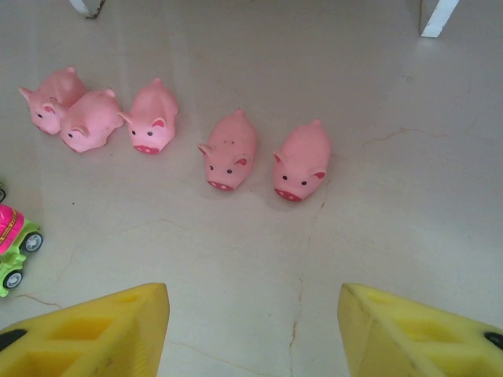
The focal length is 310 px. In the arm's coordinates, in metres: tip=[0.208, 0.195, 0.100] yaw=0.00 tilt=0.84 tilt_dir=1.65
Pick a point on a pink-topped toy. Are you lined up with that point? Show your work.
Pink-topped toy: pixel (302, 159)
Where the gripper would land if it went straight down: (267, 302)
Error right in the image ≈ 0.023 m
Error up in the image ≈ 0.077 m
Image right, in the arm's axes = (cos(yaw), sin(yaw)) = (cos(0.00), sin(0.00)) = (1.000, 0.000)
Image up, in the arm's axes = (-sin(yaw), cos(yaw)) = (0.000, 1.000)
Move = error right × image right + error up × image up = 0.023 × (1.000, 0.000) + 0.077 × (0.000, 1.000) = (0.023, 0.077) m
Goal = tip + move = (0.208, 0.195) + (0.023, 0.077) = (0.231, 0.272) m
Distance to move = √(0.023² + 0.077²) = 0.080 m
Lined up (within 0.02 m)? 0.080 ≥ 0.02, so no
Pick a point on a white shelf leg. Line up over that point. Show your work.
White shelf leg: pixel (430, 20)
Where the gripper would land if it went straight down: (267, 302)
Error right in the image ≈ 0.118 m
Error up in the image ≈ 0.185 m
Image right, in the arm's axes = (cos(yaw), sin(yaw)) = (cos(0.00), sin(0.00)) = (1.000, 0.000)
Image up, in the arm's axes = (-sin(yaw), cos(yaw)) = (0.000, 1.000)
Move = error right × image right + error up × image up = 0.118 × (1.000, 0.000) + 0.185 × (0.000, 1.000) = (0.118, 0.185) m
Goal = tip + move = (0.208, 0.195) + (0.118, 0.185) = (0.326, 0.380) m
Distance to move = √(0.118² + 0.185²) = 0.219 m
Already lined up (within 0.02 m)? 0.219 ≥ 0.02, so no
